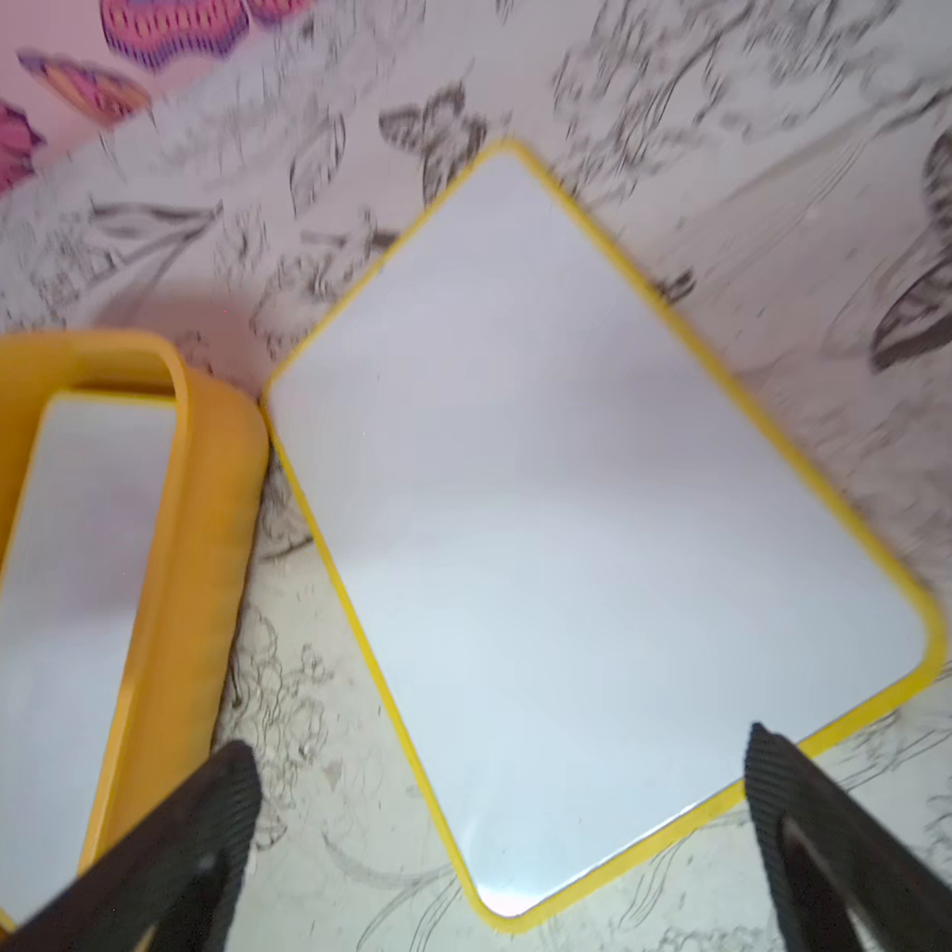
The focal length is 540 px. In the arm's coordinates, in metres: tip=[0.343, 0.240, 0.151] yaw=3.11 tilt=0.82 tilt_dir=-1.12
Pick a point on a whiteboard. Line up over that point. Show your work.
Whiteboard: at (612, 589)
Going straight down, the gripper lands at: (657, 680)
Gap right in the picture: about -0.017 m
Gap up in the picture: about 0.033 m
Picture right, in the arm's axes = (cos(yaw), sin(yaw)) = (cos(3.11), sin(3.11)) = (-1.000, 0.032)
Picture up, in the arm's axes = (-sin(yaw), cos(yaw)) = (-0.032, -1.000)
Move = gap right * picture right + gap up * picture up = -0.017 * (-1.000, 0.032) + 0.033 * (-0.032, -1.000) = (0.016, -0.034) m
Target = tip + move = (0.343, 0.240) + (0.016, -0.034) = (0.359, 0.206) m
Distance to move = sqrt(0.016^2 + (-0.034)^2) = 0.038 m
Lined up before moving (within 0.02 m)? 0.038 >= 0.02, so no
